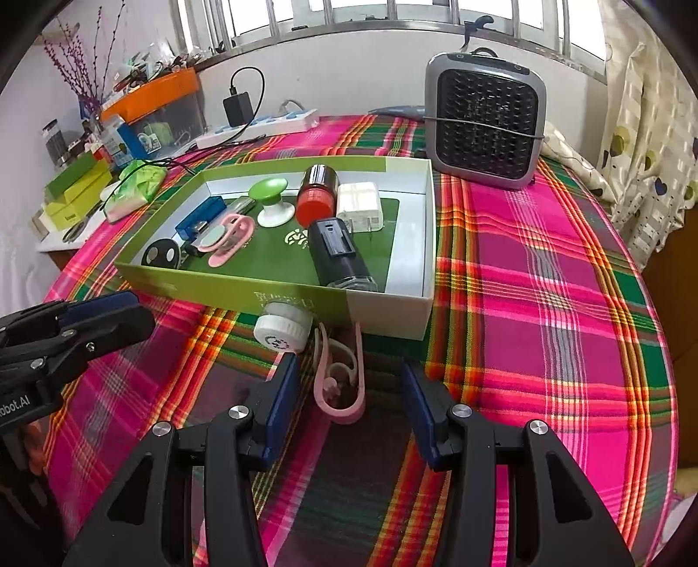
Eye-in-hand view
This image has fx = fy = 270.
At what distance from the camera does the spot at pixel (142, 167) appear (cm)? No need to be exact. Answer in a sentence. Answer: From where the picture was taken, the spot at pixel (142, 167) is about 31 cm away.
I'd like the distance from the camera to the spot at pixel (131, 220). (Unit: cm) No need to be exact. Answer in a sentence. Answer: Along the camera's viewing axis, the spot at pixel (131, 220) is 29 cm out.
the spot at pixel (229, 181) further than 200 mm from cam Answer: yep
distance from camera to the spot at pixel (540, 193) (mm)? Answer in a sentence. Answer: From where the picture was taken, the spot at pixel (540, 193) is about 223 mm away.
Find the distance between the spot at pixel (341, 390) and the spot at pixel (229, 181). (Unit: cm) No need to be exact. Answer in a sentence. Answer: The spot at pixel (341, 390) and the spot at pixel (229, 181) are 24 cm apart.
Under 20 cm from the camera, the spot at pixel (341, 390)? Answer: yep
